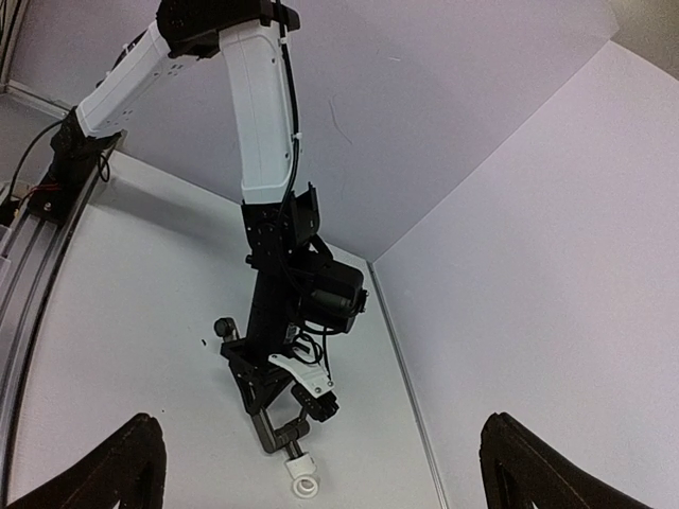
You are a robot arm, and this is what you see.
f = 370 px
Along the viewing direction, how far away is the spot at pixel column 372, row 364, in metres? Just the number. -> 0.747
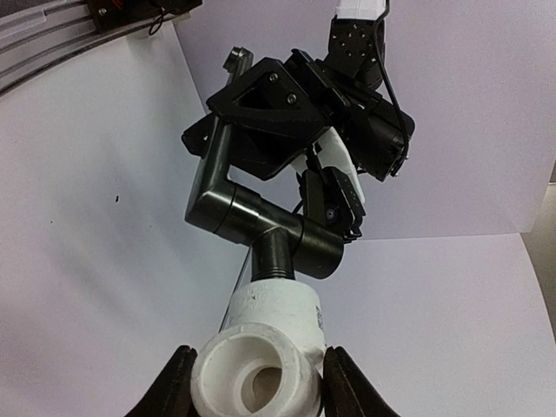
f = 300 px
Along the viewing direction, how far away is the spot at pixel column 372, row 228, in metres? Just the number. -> 0.906
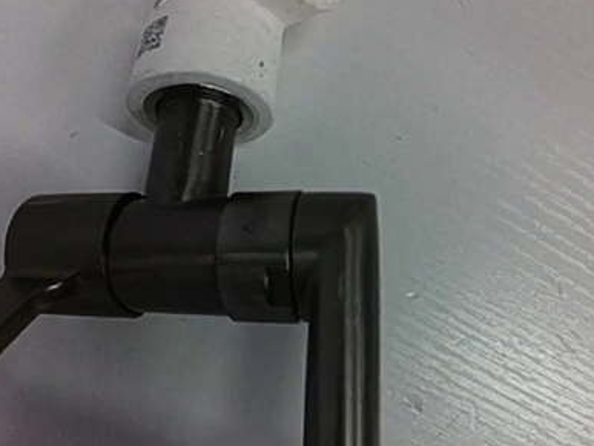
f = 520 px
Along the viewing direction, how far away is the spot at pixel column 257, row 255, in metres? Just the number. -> 0.097
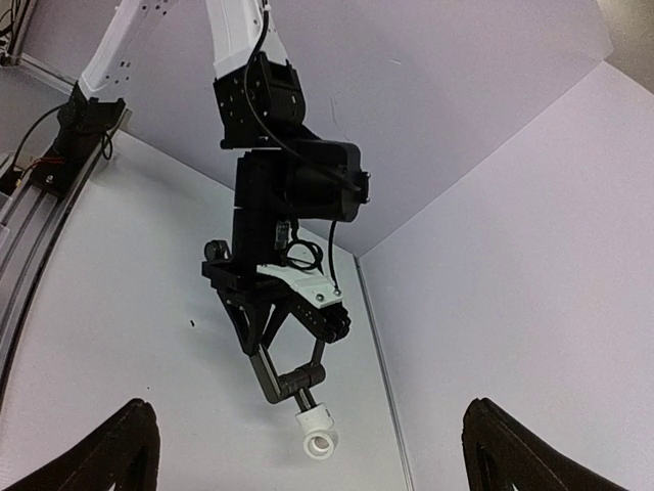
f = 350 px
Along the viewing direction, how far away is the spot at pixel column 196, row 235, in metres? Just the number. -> 0.627
